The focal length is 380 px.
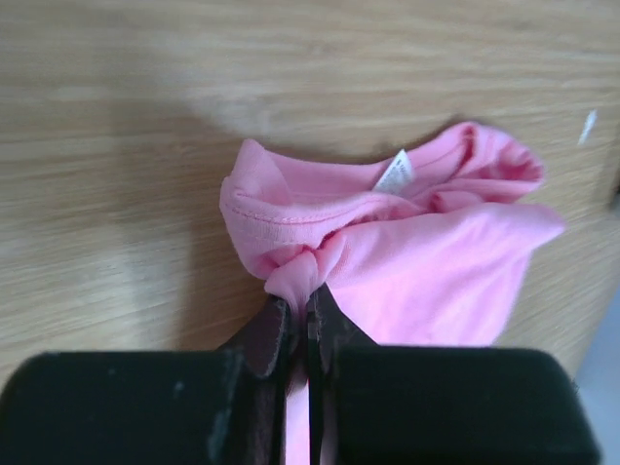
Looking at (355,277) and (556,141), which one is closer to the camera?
(355,277)

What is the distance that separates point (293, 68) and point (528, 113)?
0.197m

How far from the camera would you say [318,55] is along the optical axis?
16.7 centimetres

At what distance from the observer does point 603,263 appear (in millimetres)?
508

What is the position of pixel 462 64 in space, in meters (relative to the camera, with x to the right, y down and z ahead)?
(0.087, -0.096, 0.217)

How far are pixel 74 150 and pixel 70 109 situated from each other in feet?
0.045

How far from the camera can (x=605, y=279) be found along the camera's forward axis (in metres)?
0.543

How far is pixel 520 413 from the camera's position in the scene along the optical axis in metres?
0.031

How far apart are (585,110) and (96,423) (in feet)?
1.292

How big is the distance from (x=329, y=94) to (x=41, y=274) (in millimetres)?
140

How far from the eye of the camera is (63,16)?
0.117 meters

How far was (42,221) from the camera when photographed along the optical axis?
0.444 feet

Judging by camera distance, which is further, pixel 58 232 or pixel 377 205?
pixel 377 205

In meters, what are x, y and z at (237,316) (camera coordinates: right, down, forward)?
(-0.038, 0.044, 0.200)

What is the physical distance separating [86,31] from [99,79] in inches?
0.56

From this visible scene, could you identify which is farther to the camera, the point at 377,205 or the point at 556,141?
the point at 556,141

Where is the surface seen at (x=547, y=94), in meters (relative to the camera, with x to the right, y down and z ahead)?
(0.172, -0.100, 0.275)

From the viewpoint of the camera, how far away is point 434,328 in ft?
0.773

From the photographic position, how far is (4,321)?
141mm

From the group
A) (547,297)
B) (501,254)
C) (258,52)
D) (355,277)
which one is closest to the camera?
(258,52)

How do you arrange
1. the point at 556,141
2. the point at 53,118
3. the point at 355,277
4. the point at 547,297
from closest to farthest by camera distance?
the point at 53,118, the point at 355,277, the point at 556,141, the point at 547,297

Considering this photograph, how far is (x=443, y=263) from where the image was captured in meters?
0.218

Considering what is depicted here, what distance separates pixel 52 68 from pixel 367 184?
0.141 m
